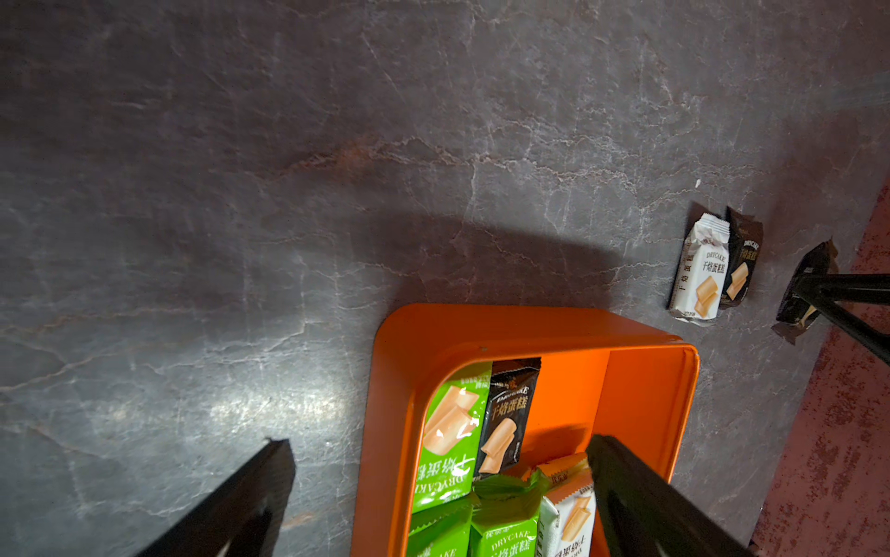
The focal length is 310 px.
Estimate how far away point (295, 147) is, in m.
0.127
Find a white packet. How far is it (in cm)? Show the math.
Position in the image: (700, 279)
Opposite edges: (690, 321), (714, 215)
Apparent size = √((714 − 690)² + (321 − 215)²) = 109 px
True size ≈ 8.5 cm
Depth = focal length × true size ÷ apparent size = 310 × 8.5 ÷ 109 = 24.2 cm
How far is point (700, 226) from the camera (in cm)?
25.2
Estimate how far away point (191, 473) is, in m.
0.133
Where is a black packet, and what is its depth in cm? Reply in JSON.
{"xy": [746, 230], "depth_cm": 28.1}
